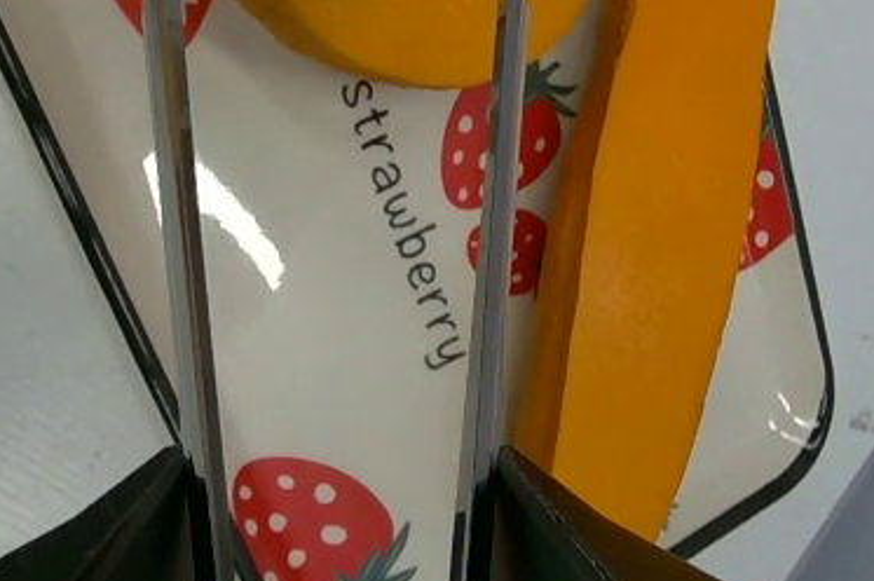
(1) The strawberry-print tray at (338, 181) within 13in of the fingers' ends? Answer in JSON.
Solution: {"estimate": true}
